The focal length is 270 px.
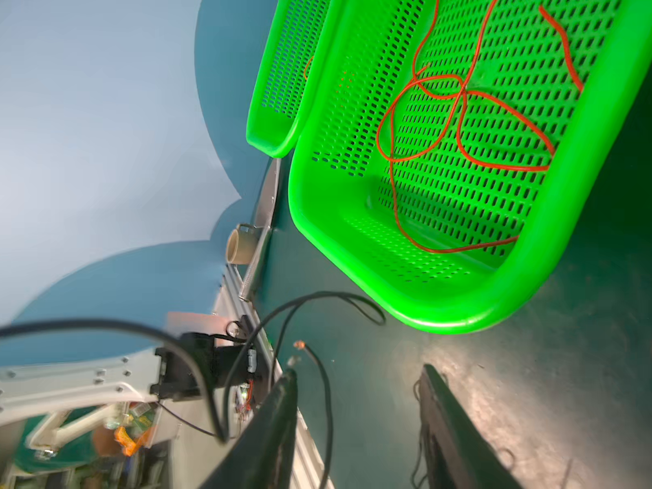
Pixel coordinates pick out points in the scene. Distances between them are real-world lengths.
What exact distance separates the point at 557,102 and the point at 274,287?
1.548 ft

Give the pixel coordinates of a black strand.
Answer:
[328, 406]

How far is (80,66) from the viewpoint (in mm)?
527

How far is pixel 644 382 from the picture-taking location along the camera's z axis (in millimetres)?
139

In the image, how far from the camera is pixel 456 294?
14.6 cm

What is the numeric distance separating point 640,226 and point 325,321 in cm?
32.1

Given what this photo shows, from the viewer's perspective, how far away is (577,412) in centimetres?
16.0

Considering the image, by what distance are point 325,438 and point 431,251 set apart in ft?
0.860

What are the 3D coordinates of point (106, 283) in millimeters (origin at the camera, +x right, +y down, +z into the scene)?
(-502, 81, 689)

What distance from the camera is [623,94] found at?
0.302 feet

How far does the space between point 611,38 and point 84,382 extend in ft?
1.946

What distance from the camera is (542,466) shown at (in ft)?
0.563

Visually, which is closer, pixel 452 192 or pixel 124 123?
pixel 452 192

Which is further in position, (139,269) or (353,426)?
(139,269)

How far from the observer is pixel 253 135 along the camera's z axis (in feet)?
1.583

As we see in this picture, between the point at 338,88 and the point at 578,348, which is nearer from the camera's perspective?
the point at 578,348

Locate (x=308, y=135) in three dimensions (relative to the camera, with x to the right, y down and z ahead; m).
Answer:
(-0.019, -0.116, 0.308)

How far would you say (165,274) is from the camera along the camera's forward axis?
0.739 meters
